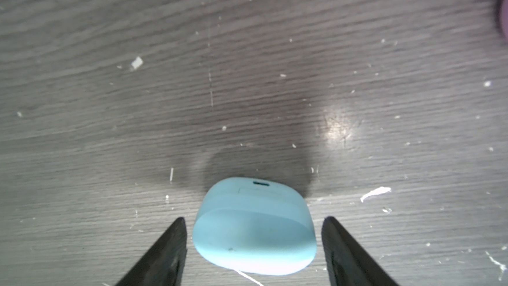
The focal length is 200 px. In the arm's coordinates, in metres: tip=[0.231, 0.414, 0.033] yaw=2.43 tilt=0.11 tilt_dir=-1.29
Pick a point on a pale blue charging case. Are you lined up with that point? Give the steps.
Pale blue charging case: pixel (255, 225)
Where the gripper would land: (259, 226)
Offset right in the picture ≈ -0.002 m
Offset up in the picture ≈ 0.008 m
Picture right, in the arm's axes = (cos(yaw), sin(yaw)) = (cos(2.43), sin(2.43)) = (-0.757, 0.653)
Picture up, in the arm's axes = (-sin(yaw), cos(yaw)) = (-0.653, -0.757)
Move = offset right × picture right + offset up × picture up = -0.002 × (-0.757, 0.653) + 0.008 × (-0.653, -0.757) = (-0.004, -0.007) m
Goal = tip + move = (0.231, 0.414) + (-0.004, -0.007) = (0.227, 0.407) m
Distance to move = √((-0.004)² + (-0.007)²) = 0.008 m
Lined up (within 0.02 m)? 0.008 < 0.02, so yes
